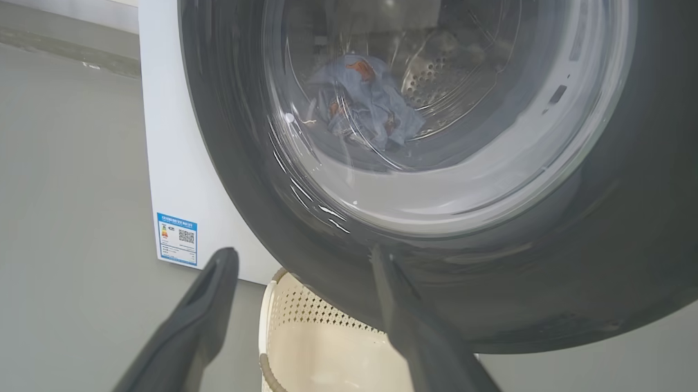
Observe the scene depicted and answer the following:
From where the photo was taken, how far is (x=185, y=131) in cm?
41.2

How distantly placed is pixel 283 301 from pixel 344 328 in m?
0.135

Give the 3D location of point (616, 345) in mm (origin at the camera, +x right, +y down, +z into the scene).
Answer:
(556, 311, 733)

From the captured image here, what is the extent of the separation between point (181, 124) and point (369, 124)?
24.6cm

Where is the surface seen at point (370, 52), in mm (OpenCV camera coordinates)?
(28, -186, 440)

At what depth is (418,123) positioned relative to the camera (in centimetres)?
47.4

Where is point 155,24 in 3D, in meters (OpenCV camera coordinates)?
(-0.212, -0.190, 0.345)

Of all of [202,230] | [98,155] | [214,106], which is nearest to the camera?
[214,106]

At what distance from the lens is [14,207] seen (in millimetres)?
563

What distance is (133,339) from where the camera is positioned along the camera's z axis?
0.465m

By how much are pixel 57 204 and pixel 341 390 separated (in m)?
0.634

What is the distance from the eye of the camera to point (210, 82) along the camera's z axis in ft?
1.143

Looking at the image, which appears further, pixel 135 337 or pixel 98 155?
pixel 98 155

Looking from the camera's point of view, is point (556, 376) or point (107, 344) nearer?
point (107, 344)

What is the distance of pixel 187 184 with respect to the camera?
0.461 m

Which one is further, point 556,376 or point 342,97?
point 556,376

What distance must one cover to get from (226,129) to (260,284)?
314 mm

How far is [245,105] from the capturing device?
0.371m

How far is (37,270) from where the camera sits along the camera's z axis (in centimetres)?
49.3

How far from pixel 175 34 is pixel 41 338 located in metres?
0.462

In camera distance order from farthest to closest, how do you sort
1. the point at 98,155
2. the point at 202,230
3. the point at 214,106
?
the point at 98,155
the point at 202,230
the point at 214,106

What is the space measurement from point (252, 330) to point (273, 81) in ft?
1.272

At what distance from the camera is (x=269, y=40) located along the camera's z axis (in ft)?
1.193
